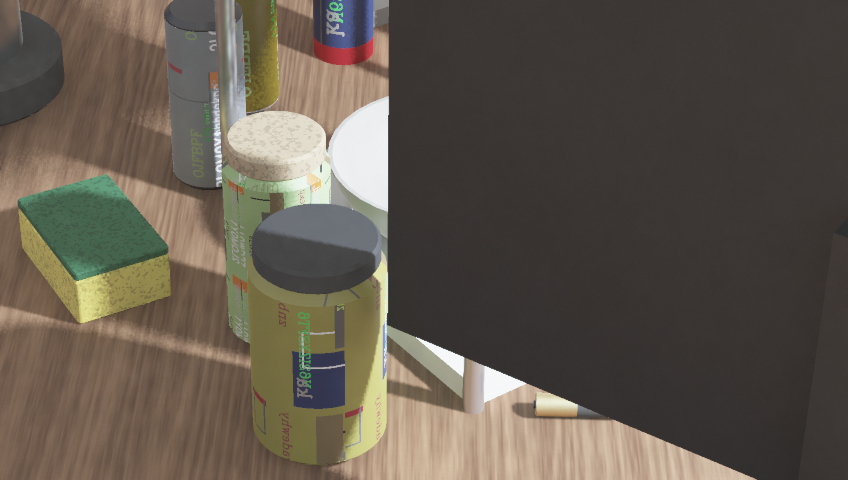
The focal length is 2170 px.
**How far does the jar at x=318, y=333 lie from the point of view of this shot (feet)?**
Around 4.0 feet

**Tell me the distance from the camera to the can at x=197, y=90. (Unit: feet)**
Around 4.9 feet

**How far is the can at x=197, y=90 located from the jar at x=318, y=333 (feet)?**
Around 1.0 feet

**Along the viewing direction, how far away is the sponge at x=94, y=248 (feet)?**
Around 4.6 feet

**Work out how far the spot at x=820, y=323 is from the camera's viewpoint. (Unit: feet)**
Around 3.5 feet

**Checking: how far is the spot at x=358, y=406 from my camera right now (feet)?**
Around 4.2 feet

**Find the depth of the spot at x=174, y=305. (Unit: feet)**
Around 4.7 feet

